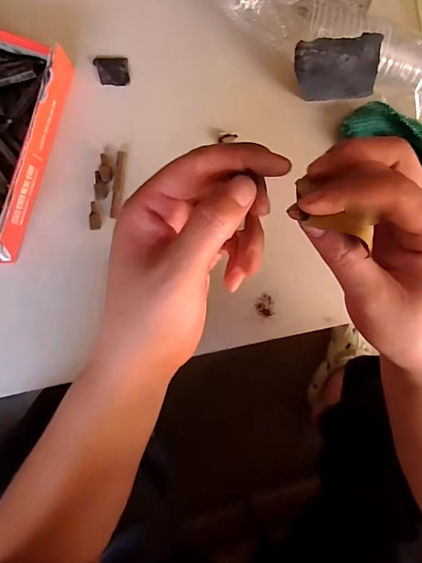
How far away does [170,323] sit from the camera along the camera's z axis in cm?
20.1

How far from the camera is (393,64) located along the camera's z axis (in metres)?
0.383

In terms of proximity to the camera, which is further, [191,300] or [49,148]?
[49,148]

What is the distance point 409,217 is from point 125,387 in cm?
16.5

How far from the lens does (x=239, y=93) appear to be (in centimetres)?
42.9

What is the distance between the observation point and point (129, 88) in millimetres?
428

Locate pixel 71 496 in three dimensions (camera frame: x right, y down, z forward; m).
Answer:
(-0.084, 0.129, 0.284)

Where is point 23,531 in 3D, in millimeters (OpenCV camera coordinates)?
(-116, 155, 300)

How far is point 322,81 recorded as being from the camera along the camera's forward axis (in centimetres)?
39.7

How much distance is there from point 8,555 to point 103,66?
0.419 meters

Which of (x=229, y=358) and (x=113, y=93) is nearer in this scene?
(x=113, y=93)

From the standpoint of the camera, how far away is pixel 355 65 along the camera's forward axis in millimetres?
377

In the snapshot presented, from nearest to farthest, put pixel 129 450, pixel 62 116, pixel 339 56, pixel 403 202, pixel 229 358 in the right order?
pixel 403 202 → pixel 129 450 → pixel 339 56 → pixel 62 116 → pixel 229 358

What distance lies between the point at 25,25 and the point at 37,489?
415 mm

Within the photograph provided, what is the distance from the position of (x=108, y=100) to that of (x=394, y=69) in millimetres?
303

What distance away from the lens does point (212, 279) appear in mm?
427

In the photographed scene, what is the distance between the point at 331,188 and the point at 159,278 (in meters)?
0.090

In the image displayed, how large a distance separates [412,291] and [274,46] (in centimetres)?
33.5

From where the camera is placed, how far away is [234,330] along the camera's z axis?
441 millimetres

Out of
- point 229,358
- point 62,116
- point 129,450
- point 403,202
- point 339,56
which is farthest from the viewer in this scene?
point 229,358

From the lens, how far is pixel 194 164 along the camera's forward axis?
202 mm

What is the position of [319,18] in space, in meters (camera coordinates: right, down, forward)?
(0.107, -0.261, 0.371)

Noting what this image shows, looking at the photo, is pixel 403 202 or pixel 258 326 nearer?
pixel 403 202
